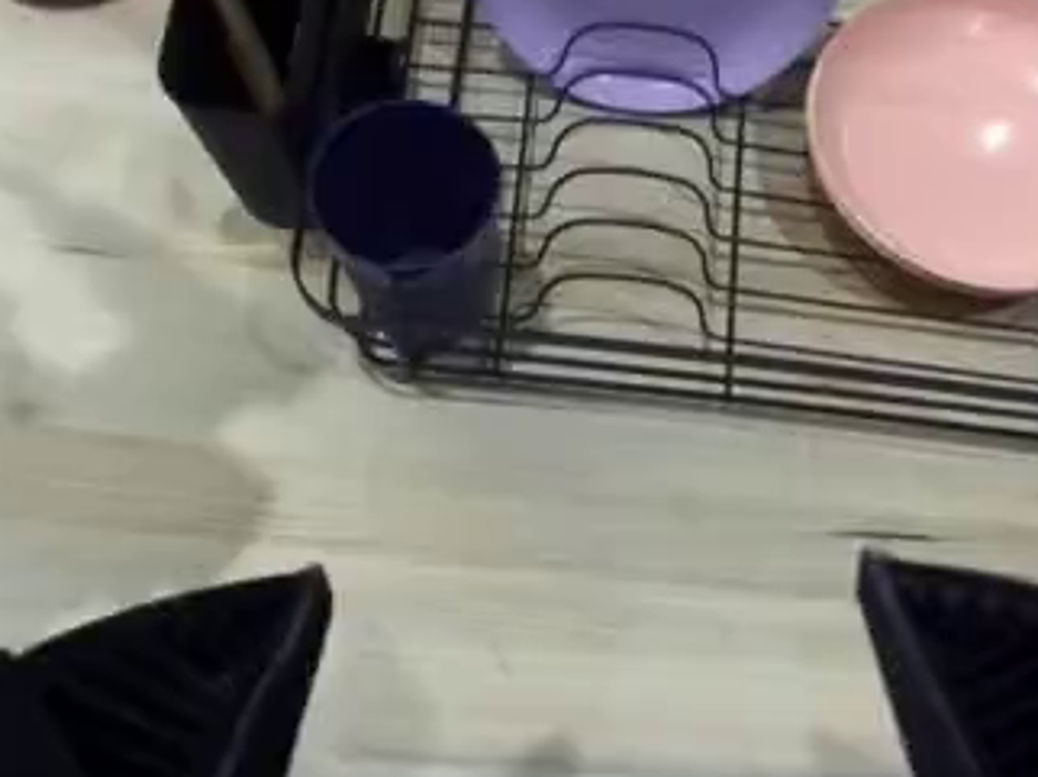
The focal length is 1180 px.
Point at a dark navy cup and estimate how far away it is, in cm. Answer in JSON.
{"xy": [404, 178], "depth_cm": 49.7}
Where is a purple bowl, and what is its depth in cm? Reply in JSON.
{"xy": [662, 11], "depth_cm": 57.3}
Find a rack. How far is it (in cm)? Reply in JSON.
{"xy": [697, 291], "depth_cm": 58.1}
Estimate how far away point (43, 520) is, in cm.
52.8
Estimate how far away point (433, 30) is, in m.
0.61
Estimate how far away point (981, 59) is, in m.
0.60
